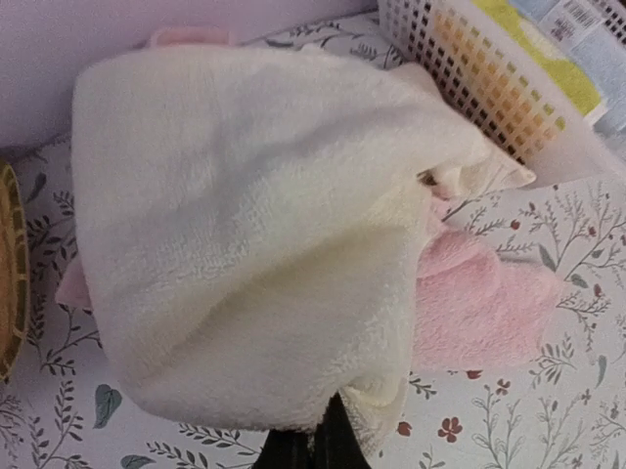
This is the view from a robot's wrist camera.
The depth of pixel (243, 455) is 156mm.
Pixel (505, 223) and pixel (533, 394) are 126mm apart.
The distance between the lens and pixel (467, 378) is 178mm.
